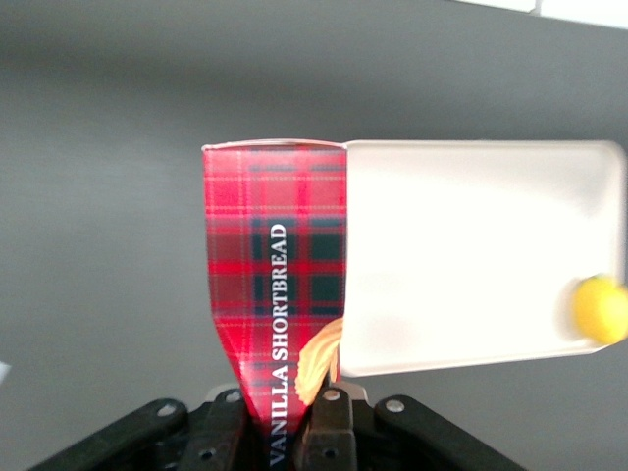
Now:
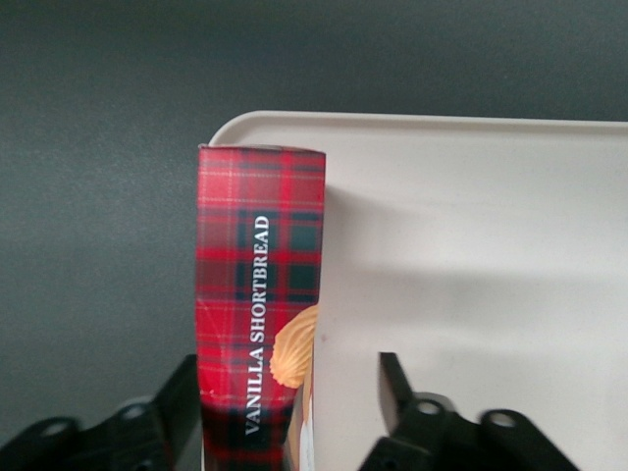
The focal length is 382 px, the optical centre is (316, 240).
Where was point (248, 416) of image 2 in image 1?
moved
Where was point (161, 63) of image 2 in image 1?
[292, 114]
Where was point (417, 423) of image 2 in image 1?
on the gripper
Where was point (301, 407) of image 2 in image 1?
moved
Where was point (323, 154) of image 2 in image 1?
moved
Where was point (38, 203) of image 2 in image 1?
hidden
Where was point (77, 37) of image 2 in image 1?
[248, 101]
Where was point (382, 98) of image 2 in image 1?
[404, 132]
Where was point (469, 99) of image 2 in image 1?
[447, 131]
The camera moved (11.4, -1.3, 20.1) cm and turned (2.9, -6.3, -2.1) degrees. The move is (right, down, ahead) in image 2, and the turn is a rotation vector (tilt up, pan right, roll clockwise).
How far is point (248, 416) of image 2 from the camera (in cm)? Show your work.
In image 1: it moved, so can't triangulate
Estimated depth ≈ 11.7 cm
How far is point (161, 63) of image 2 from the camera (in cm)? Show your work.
In image 1: (292, 114)
Lens distortion: small
With the camera's turn undone = (292, 114) rotated by (-2.9, 6.3, 2.1) degrees = (338, 135)
Parallax in x = 338 - 161 = 177 px
Pixels from centre = 338 - 316 = 22 px
Depth = (focal length × move right - pixels from centre × move ahead) / parallax = (382 × 11.4 - 22 × 20.1) / 177 = (4354.8 - 442.2) / 177 = 3912.6 / 177 = 22.1 cm
